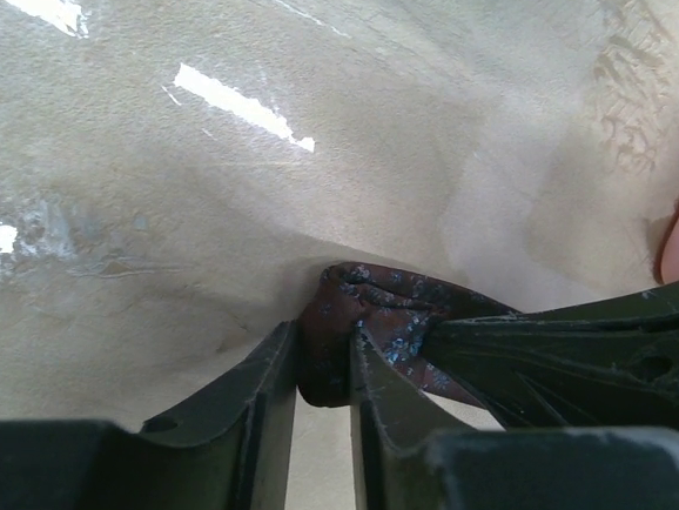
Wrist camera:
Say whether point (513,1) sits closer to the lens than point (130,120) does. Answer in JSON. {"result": false}
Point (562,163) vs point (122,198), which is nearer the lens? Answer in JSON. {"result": "point (122,198)"}
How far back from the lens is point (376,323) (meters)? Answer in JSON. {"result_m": 0.156}
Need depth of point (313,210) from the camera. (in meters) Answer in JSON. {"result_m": 0.150}
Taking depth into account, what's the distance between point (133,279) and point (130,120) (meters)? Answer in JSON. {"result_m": 0.043}
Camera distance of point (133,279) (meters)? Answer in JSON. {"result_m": 0.130}
